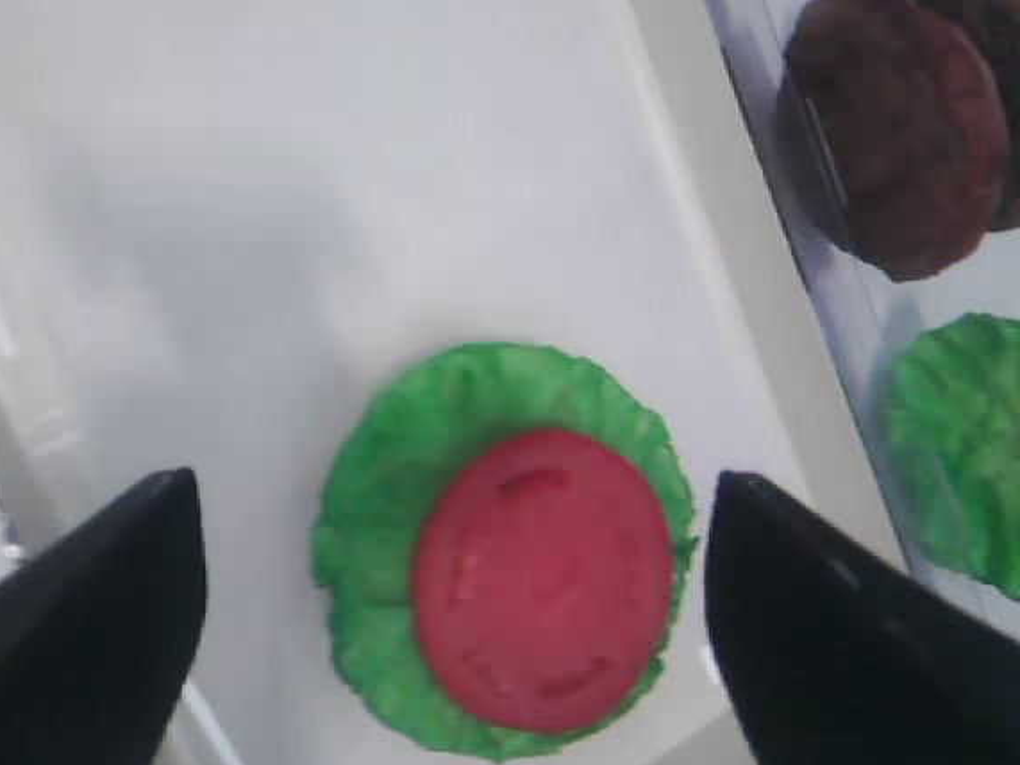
Question: In standard image coordinates, is the x value of the green lettuce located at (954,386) greater than half the image width?
Answer: yes

Question: A card covers exactly one half of the image, right or left. Which half must it be if the green lettuce is showing?
Answer: left

